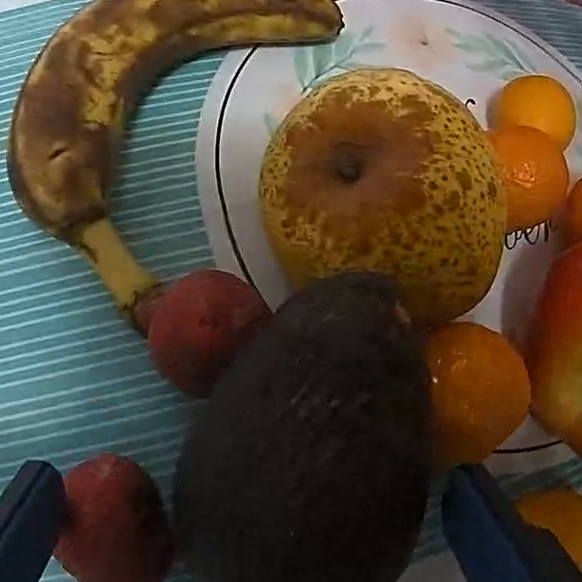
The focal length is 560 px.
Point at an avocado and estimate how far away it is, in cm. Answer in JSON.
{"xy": [303, 475], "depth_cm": 9.7}
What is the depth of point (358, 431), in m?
0.098
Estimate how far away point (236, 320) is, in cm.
13.2
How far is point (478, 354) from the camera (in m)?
0.130
